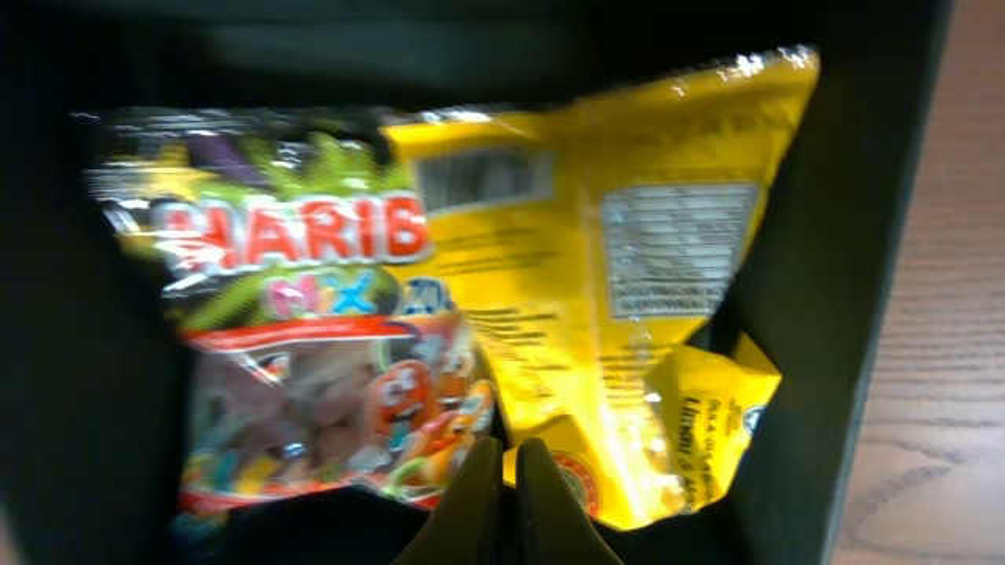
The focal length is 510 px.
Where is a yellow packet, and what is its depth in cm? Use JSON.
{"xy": [594, 198], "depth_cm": 12.5}
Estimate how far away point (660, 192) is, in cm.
12.3
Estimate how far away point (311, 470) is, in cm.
16.6
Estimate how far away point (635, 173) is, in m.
0.124
